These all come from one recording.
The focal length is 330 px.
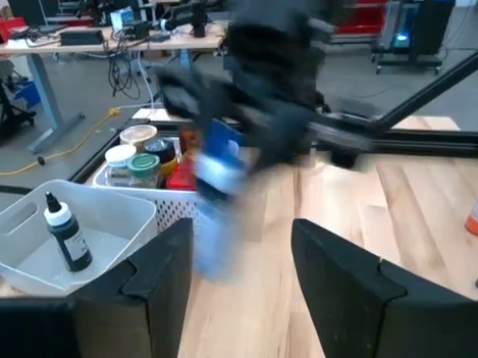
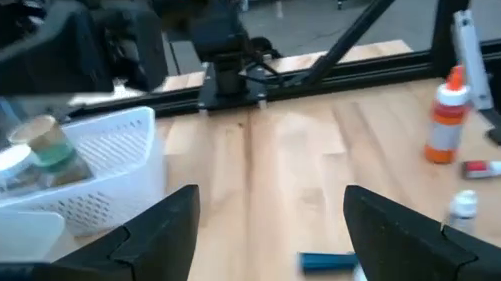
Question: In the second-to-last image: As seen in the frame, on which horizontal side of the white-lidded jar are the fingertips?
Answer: right

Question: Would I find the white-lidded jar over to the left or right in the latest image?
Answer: left

